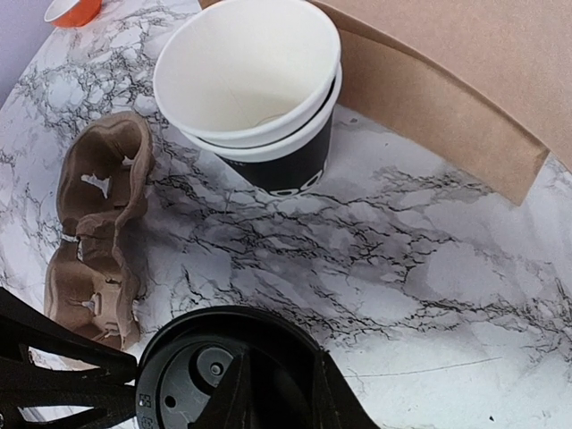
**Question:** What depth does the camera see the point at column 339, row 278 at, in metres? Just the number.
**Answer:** 0.214

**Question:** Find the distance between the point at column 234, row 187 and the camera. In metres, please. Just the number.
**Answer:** 0.247

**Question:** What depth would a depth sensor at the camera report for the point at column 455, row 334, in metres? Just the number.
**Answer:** 0.186

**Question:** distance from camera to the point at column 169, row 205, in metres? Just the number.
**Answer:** 0.254

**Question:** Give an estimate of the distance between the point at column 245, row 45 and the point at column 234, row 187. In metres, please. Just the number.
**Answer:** 0.122

